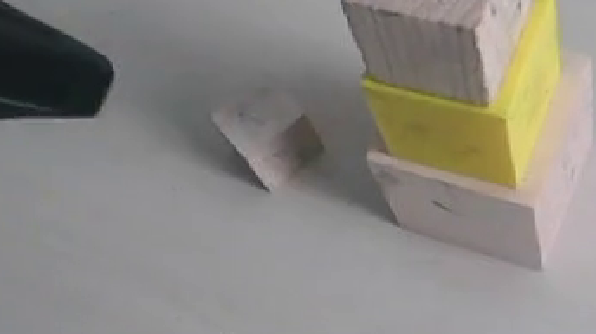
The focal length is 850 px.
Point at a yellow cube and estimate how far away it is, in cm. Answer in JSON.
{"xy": [454, 135], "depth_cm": 33.9}
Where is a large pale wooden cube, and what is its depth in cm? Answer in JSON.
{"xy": [505, 222], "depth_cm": 38.8}
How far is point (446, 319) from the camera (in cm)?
42.9
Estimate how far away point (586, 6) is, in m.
0.493
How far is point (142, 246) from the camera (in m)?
0.487
